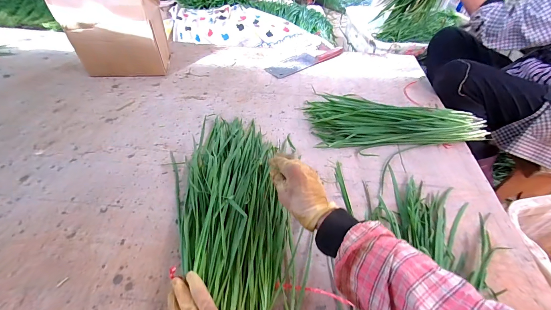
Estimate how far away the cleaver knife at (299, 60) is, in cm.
86.5
